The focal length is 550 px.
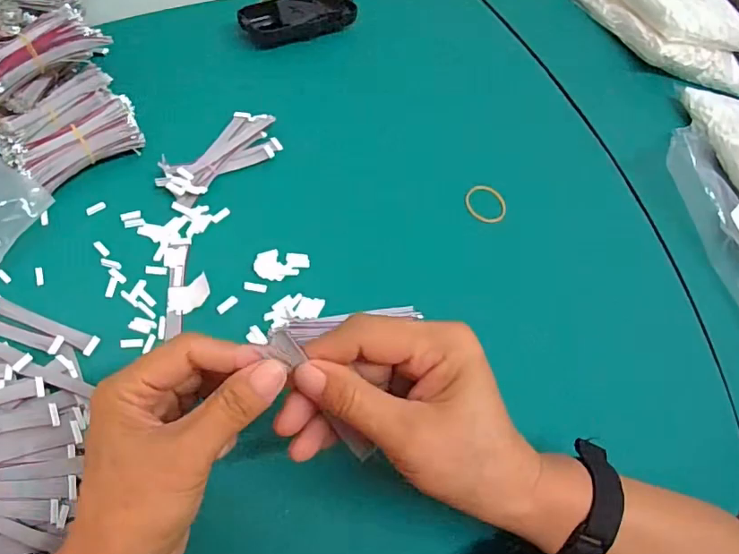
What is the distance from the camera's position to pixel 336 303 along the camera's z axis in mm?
348

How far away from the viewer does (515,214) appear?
1.375 ft

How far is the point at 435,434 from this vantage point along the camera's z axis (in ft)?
0.733

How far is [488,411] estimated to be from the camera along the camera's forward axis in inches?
9.03

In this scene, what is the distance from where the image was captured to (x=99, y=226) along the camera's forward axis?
0.350 m

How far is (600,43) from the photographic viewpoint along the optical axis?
1.971 feet

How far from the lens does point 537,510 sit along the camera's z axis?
0.233m

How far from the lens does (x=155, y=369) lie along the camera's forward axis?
21.9 cm

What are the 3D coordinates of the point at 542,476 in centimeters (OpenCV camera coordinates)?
(8.7, 8.7, 23.9)

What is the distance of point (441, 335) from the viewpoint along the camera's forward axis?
0.232 m
